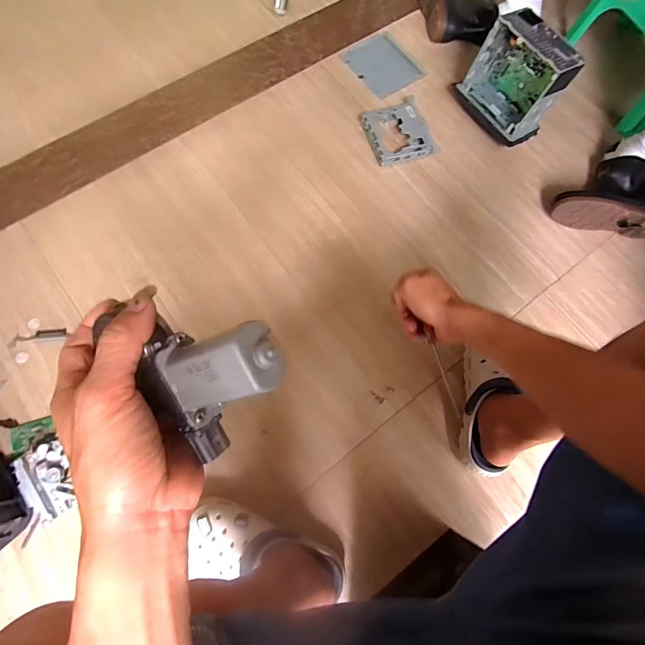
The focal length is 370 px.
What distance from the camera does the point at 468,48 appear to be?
0.912 meters

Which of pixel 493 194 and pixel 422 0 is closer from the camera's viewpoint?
pixel 493 194

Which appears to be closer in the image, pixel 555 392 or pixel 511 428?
pixel 555 392

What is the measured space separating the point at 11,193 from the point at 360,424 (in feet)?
2.864

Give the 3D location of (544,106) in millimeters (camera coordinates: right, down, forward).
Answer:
(469, -456, 787)

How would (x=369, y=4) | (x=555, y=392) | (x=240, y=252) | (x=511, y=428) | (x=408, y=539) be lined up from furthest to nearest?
(x=369, y=4), (x=240, y=252), (x=408, y=539), (x=511, y=428), (x=555, y=392)

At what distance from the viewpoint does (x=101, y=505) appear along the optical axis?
178 mm

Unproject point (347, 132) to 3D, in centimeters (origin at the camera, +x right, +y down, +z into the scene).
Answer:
(5.9, -43.9, 86.4)

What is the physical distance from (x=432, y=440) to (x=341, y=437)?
6.80 inches

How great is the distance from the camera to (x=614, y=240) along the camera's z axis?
78.3 centimetres

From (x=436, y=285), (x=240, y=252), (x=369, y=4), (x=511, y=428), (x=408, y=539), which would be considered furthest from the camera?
(x=369, y=4)

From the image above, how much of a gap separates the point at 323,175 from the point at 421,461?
2.059 feet

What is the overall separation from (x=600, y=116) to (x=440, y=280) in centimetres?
77.0

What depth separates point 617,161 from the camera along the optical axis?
2.599ft

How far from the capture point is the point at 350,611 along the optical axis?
33.0 centimetres

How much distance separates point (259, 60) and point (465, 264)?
70.5 centimetres

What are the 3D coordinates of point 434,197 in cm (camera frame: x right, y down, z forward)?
(24.6, -27.5, 82.1)

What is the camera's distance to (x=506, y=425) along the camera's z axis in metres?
0.579

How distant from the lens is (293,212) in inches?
31.64

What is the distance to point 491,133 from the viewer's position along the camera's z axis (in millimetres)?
855

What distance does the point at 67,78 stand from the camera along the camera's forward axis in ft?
2.882

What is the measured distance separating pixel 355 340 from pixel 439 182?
0.417m

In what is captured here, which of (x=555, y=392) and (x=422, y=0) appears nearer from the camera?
(x=555, y=392)
